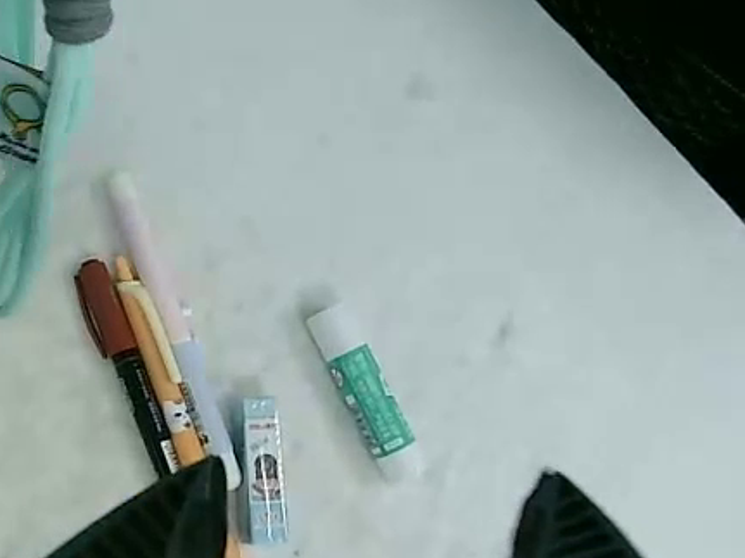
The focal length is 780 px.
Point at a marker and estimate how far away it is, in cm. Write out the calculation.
Position in the image: (132, 223)
Endpoints: (114, 173), (238, 485)
Size in the image = sqrt((238 - 114)**2 + (485 - 173)**2) = 336 px
Physical size ~ 14.5 cm
Depth = focal length * physical size / size in the image = 780 * 14.5 / 336 = 33.7 cm
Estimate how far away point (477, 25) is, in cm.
41.1
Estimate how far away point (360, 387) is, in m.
0.33
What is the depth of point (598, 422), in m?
0.38
